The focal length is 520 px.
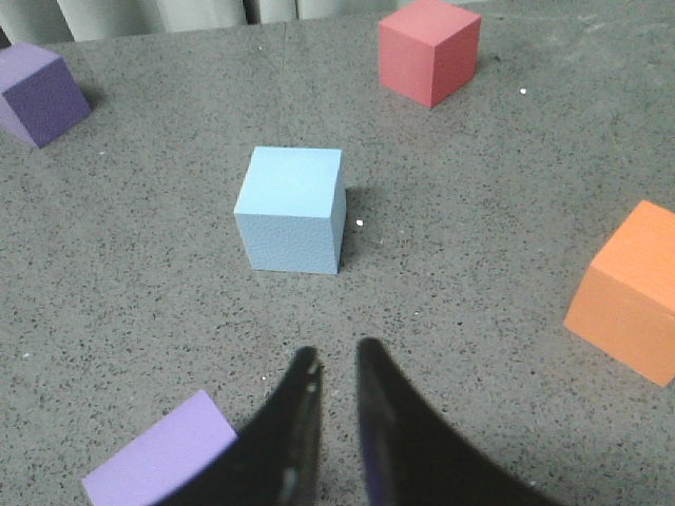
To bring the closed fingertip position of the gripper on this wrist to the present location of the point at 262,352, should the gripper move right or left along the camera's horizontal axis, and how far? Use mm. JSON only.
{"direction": "left", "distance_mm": 47}

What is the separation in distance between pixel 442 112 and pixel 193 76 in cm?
24.9

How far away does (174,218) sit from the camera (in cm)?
39.8

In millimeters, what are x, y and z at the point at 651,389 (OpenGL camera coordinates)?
(172, -81, -284)

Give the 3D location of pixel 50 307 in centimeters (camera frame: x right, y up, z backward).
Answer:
(-19.2, -4.5, -35.4)

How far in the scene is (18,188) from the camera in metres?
0.434

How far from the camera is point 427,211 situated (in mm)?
380

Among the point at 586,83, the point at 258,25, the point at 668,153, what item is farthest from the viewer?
the point at 258,25

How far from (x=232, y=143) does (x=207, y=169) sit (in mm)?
35

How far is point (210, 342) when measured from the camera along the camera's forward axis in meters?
0.327

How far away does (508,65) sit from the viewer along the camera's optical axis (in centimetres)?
48.6

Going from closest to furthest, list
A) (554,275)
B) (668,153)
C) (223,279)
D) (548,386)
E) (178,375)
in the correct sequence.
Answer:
(548,386) < (178,375) < (554,275) < (223,279) < (668,153)

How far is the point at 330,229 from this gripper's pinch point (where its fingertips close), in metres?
0.201

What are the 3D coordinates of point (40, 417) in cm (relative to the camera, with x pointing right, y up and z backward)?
(-17.1, -10.3, -30.4)

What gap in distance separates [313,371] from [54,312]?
12.28 inches

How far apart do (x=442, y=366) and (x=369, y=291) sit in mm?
67

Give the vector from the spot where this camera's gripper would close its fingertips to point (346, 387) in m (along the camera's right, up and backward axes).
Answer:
(0.004, -0.053, -0.183)

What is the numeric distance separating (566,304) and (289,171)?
0.191m

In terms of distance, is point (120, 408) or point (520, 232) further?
point (520, 232)

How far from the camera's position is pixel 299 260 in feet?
1.128

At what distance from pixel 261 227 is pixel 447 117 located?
0.699ft

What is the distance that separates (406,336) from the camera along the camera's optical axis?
317 mm

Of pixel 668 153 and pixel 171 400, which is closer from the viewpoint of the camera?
pixel 171 400

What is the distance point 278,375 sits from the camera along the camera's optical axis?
308mm

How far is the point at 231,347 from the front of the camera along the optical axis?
0.323 meters

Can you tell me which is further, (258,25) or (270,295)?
(258,25)

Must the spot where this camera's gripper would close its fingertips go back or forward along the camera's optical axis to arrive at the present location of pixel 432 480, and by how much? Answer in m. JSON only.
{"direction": "back", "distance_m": 0.051}
